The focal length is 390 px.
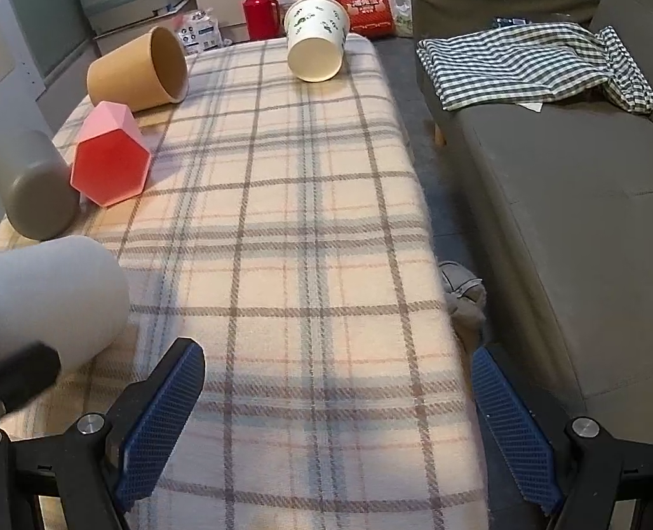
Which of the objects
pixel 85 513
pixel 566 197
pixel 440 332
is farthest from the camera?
pixel 566 197

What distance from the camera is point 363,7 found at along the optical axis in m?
1.43

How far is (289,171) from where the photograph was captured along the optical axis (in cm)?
28.2

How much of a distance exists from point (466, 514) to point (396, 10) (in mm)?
1811

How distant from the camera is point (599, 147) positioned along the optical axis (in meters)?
0.55

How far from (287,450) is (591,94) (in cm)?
88.8

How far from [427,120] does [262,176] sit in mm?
939

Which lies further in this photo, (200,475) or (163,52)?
(163,52)

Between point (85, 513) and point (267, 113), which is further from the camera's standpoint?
point (267, 113)

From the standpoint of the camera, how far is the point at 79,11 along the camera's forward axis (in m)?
1.36

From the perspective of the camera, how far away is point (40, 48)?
3.801 feet

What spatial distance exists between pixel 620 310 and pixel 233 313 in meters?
0.45

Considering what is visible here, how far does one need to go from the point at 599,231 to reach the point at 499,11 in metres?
0.69

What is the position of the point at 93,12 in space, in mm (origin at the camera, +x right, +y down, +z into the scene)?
(-1176, -1216, 1377)

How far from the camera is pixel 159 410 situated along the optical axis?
0.282 ft

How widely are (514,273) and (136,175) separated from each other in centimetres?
46.5

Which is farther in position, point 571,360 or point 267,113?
point 571,360

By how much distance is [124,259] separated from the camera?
249 mm

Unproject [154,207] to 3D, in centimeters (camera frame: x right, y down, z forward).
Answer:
(-13.2, -4.3, 27.8)

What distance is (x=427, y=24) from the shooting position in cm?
83.5

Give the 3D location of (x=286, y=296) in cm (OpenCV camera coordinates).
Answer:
(-2.2, 1.8, 22.0)

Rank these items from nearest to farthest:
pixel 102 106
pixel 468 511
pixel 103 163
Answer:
pixel 468 511 → pixel 103 163 → pixel 102 106

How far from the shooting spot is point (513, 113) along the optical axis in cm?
62.6
